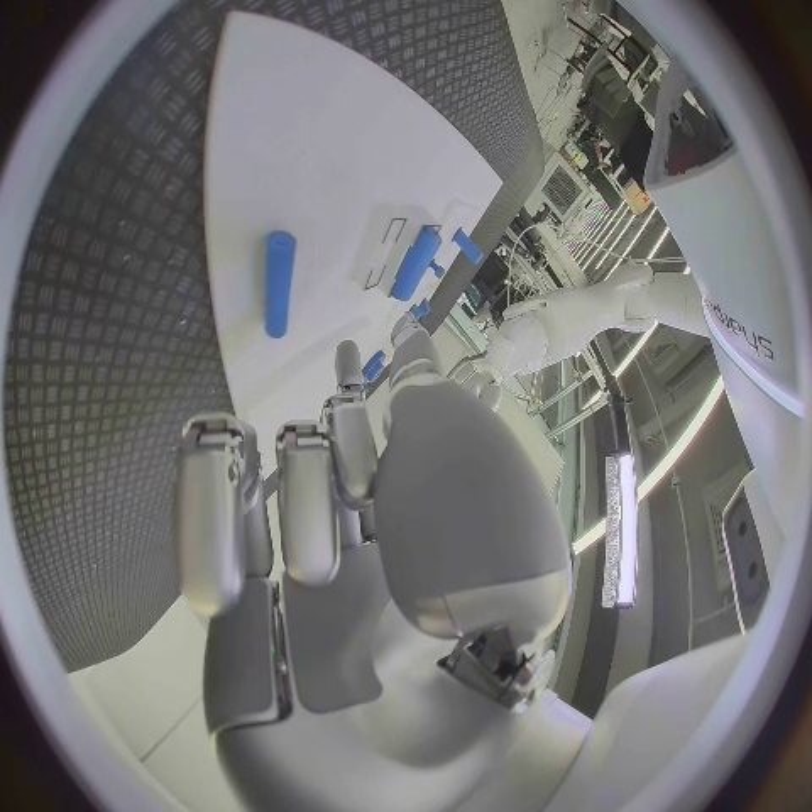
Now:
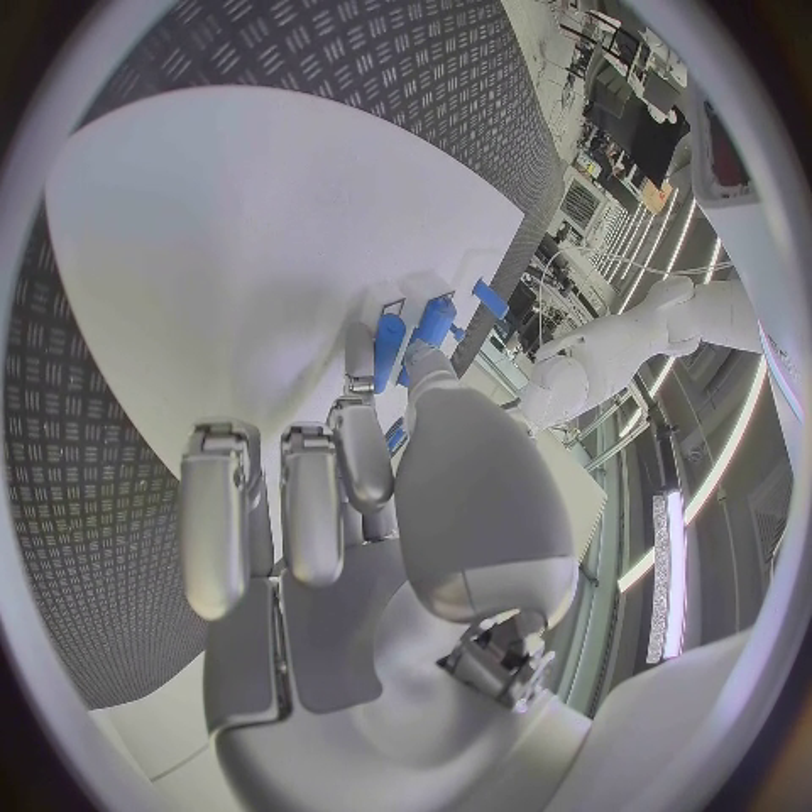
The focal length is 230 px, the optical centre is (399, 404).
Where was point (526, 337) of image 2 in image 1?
[497, 308]
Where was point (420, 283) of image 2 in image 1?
[412, 212]
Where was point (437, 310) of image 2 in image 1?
[427, 236]
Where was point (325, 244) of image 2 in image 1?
[362, 161]
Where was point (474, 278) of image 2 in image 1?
[455, 226]
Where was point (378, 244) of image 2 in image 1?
[392, 173]
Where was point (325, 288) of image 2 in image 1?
[354, 193]
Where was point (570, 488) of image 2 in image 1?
[531, 451]
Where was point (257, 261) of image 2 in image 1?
[322, 157]
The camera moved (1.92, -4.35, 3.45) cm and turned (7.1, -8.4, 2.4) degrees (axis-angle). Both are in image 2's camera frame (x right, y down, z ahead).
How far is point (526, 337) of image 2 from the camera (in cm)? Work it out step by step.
In image 1: (497, 308)
Lens distortion: too large to triangulate
Depth by eye: about 170.6 cm
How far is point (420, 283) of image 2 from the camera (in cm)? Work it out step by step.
In image 1: (412, 212)
Lens distortion: too large to triangulate
Depth by eye: about 14.0 cm
